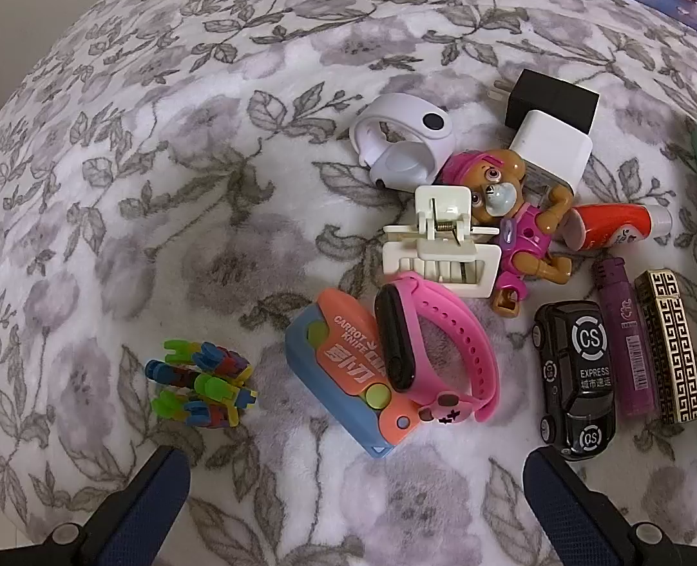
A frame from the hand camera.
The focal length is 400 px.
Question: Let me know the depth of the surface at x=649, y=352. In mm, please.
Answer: Around 159 mm.

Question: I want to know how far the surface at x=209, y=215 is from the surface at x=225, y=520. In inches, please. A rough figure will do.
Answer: My estimate is 7 in.

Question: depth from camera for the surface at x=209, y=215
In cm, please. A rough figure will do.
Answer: I'd say 22 cm.

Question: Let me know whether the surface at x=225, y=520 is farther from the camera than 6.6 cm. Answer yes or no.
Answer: yes

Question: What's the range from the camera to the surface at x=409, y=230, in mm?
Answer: Somewhere near 162 mm.

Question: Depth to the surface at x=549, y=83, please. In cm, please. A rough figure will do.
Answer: The depth is 20 cm.

